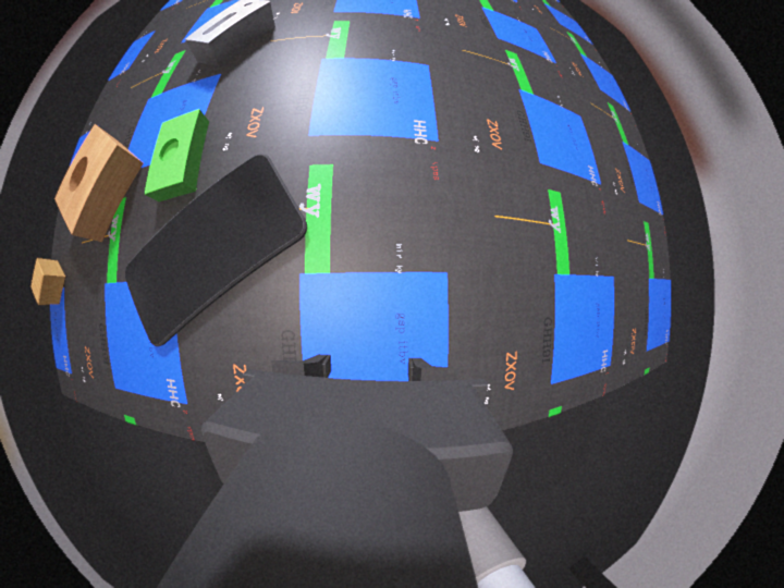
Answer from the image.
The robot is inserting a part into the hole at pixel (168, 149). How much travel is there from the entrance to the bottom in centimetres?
0.6
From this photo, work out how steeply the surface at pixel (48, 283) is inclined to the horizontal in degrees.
89
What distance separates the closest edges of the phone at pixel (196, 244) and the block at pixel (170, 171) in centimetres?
1.0
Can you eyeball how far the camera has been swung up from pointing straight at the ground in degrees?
9
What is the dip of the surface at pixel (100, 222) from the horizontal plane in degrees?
90
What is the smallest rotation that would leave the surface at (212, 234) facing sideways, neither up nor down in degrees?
90
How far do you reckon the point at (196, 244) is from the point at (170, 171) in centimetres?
6.5
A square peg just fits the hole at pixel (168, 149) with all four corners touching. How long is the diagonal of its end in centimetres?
2.1
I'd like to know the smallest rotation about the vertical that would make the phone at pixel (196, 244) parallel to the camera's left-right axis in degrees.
33
